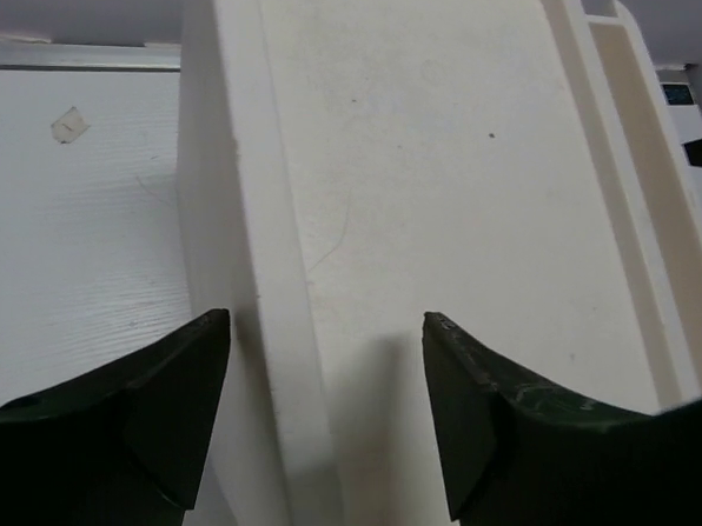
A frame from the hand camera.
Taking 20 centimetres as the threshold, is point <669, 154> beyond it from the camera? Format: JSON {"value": true}
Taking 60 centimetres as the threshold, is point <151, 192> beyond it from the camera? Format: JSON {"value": false}
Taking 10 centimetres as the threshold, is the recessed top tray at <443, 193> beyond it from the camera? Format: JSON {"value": true}
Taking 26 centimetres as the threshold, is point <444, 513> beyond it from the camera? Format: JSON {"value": false}
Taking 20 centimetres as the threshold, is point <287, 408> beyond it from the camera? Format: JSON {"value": false}
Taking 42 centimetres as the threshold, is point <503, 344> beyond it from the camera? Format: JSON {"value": false}
